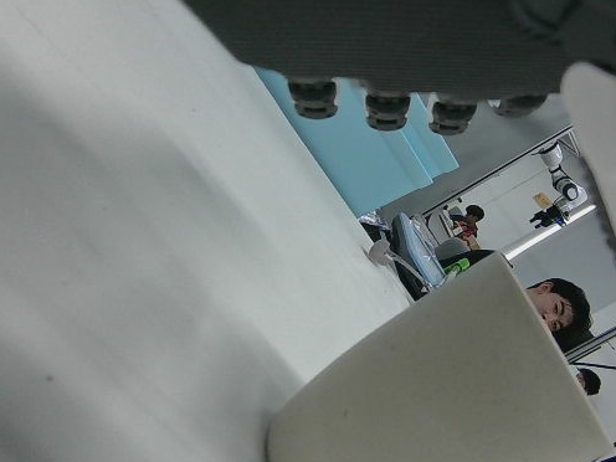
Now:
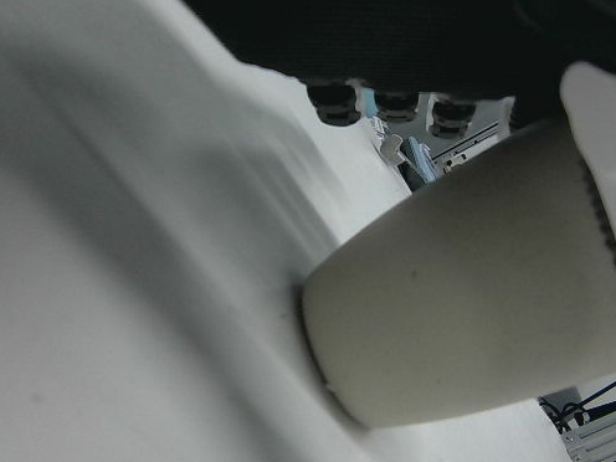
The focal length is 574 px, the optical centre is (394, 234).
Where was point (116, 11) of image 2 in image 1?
[141, 259]
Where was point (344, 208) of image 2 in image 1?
[333, 343]
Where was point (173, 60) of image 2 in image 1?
[185, 277]
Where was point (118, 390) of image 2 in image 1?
out of view
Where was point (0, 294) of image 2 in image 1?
out of view
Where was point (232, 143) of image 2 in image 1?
[234, 335]
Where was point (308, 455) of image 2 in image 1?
out of view
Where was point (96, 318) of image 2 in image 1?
out of view
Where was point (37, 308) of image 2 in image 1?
out of view
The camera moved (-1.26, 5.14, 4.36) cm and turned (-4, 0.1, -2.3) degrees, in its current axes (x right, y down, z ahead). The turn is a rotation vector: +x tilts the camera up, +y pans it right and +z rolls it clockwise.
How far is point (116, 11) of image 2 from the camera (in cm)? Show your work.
Match in image 1: (141, 259)
Lens distortion: small
With the camera's turn undone = (141, 259) rotated by (4, -0.1, 2.3) degrees = (140, 209)
Shift in y = 209 - 11 = 198 px
Pixels from centre = 209 - 234 = -25 px
Depth = (focal length * move down - pixels from centre * move ahead) / shift = (574 * 5.14 - (-25) * 4.36) / 198 = (2950.36 - (-109)) / 198 = 3059.36 / 198 = 15.5 cm
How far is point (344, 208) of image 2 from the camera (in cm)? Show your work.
Match in image 1: (333, 343)
Lens distortion: small
With the camera's turn undone = (333, 343) rotated by (4, -0.1, 2.3) degrees = (329, 299)
Shift in y = 299 - 208 = 91 px
Pixels from centre = 299 - 234 = 65 px
Depth = (focal length * move down - pixels from centre * move ahead) / shift = (574 * 5.14 - 65 * 4.36) / 91 = (2950.36 - 283.4) / 91 = 2666.96 / 91 = 29.3 cm
